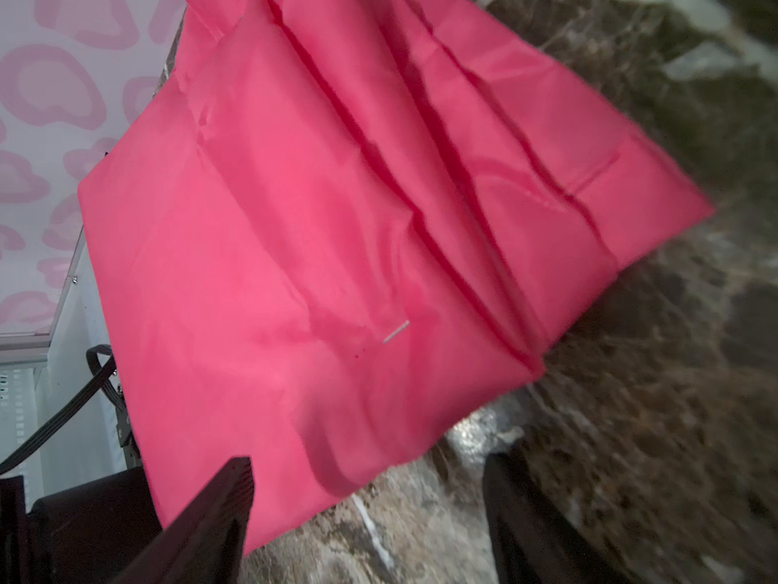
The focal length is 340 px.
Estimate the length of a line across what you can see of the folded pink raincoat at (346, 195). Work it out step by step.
Physical size ≈ 22.4 cm
Edge pixels: (127, 404), (515, 35)
Size in the image = √((515 − 127)² + (404 − 35)²) = 535 px
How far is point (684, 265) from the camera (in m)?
0.080
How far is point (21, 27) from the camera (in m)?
0.256
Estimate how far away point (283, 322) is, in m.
0.116
